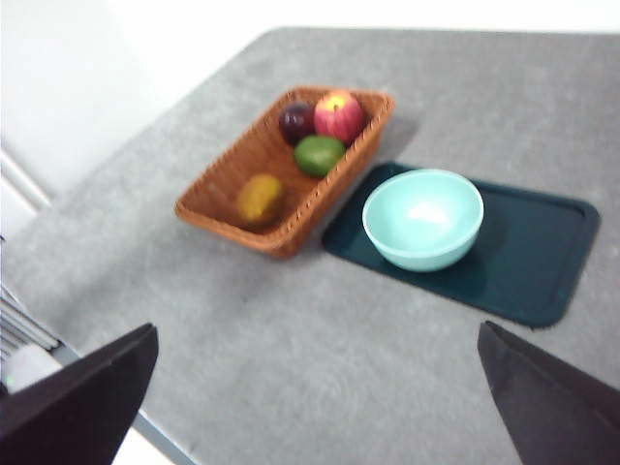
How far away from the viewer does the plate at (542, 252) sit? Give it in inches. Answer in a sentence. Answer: Along the camera's viewing axis, the plate at (542, 252) is 17.3 in out.
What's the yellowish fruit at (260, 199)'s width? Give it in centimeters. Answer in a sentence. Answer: The real width of the yellowish fruit at (260, 199) is roughly 6.5 cm.
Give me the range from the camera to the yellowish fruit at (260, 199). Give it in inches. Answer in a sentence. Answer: Along the camera's viewing axis, the yellowish fruit at (260, 199) is 21.3 in out.
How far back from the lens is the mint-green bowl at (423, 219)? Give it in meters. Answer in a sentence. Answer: In this image, the depth of the mint-green bowl at (423, 219) is roughly 0.497 m.
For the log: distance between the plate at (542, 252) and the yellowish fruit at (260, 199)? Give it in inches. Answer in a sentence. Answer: The direct distance between the plate at (542, 252) and the yellowish fruit at (260, 199) works out to 12.6 in.
